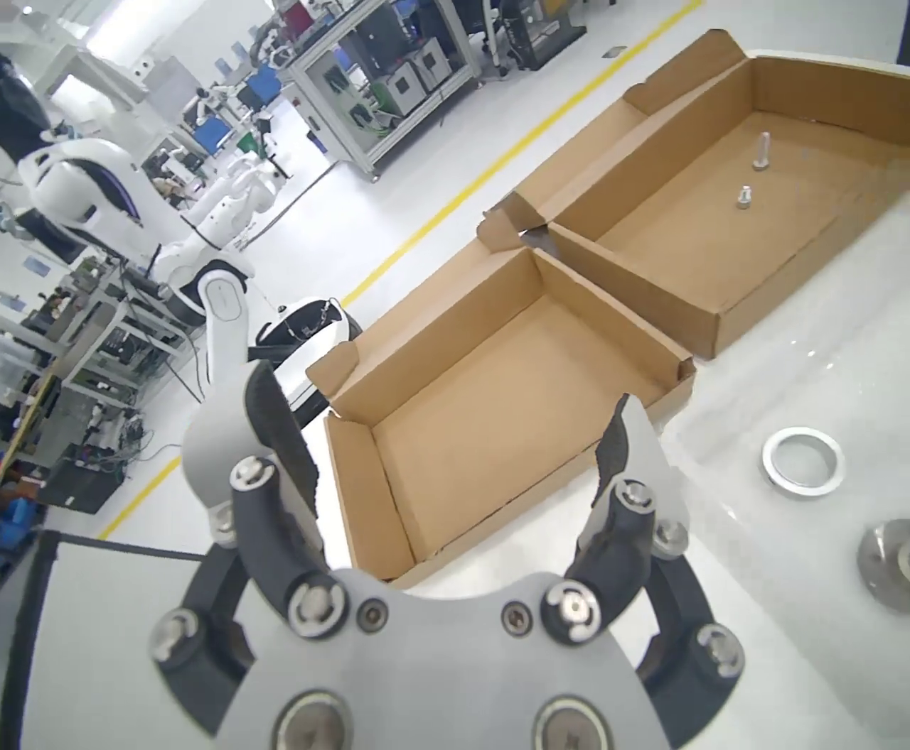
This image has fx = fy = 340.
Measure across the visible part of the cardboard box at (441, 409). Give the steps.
Actual size ≈ 32.2 cm
Edges: (336, 481), (609, 296)
Apparent size = √((609 - 336)² + (481 - 296)²) = 330 px
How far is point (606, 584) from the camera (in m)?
0.065
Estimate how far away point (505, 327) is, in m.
0.425
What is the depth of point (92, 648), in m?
0.348
